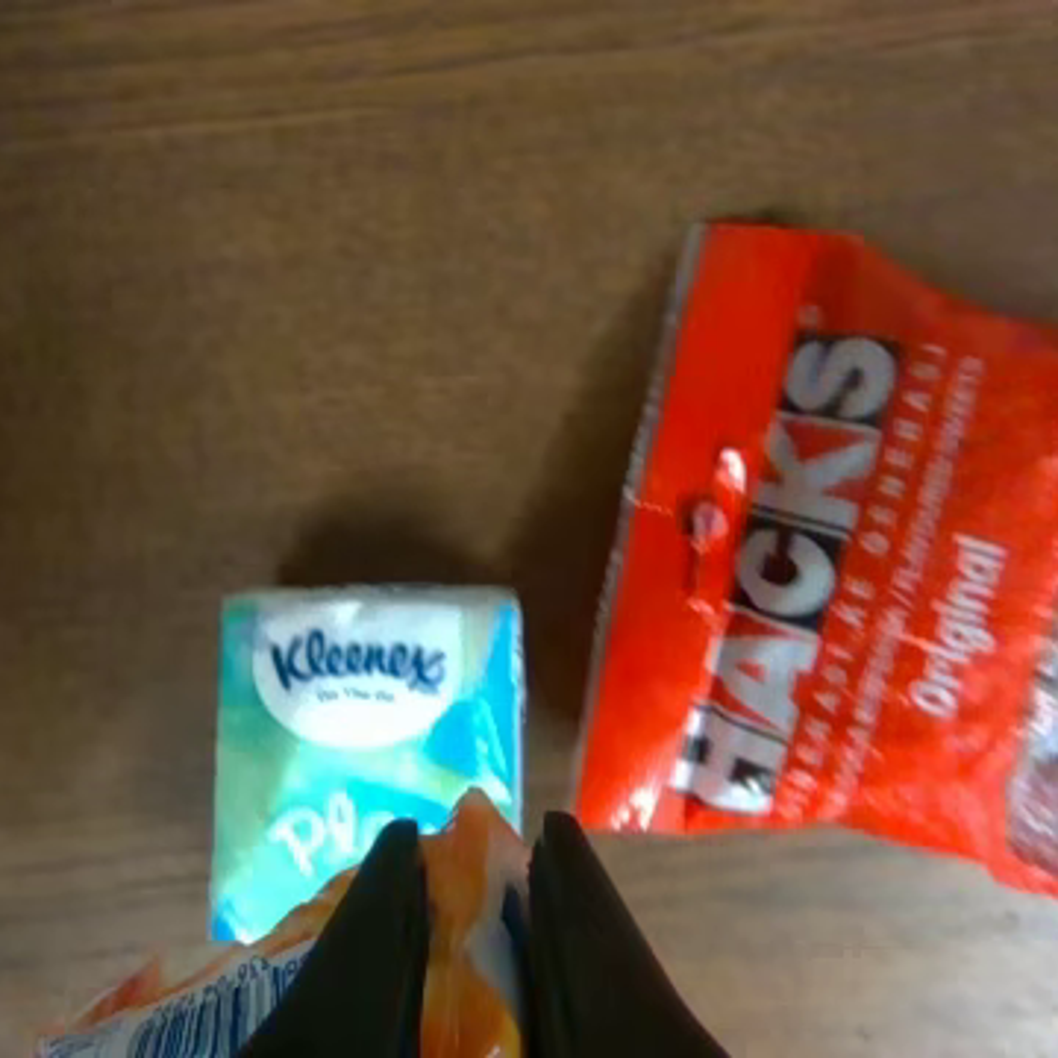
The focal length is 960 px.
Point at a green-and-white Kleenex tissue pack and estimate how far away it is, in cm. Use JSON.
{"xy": [374, 689], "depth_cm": 16.9}
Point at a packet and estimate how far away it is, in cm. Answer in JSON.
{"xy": [1012, 630], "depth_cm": 16.0}
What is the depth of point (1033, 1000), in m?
0.197
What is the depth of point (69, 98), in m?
0.190
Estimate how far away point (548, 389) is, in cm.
19.0
